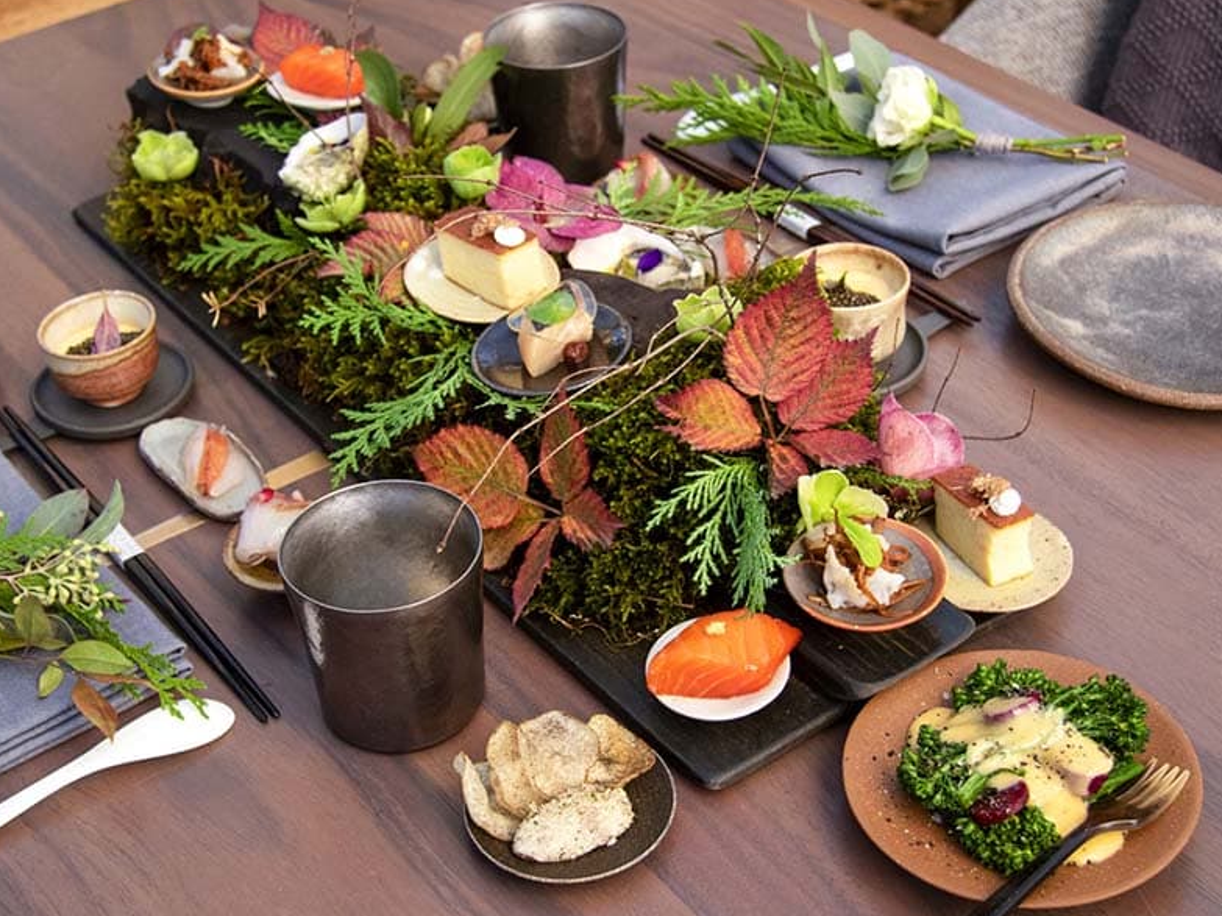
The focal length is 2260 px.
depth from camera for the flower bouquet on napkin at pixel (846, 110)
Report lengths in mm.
About 1421 mm

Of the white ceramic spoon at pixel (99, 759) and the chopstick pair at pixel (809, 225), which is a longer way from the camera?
The chopstick pair

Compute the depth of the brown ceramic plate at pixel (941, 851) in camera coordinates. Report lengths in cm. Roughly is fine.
About 100 cm

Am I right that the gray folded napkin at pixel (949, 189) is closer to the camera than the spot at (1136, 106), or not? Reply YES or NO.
YES

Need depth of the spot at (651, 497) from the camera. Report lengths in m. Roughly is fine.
About 1.14 m

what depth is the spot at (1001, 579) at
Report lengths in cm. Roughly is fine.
About 112 cm

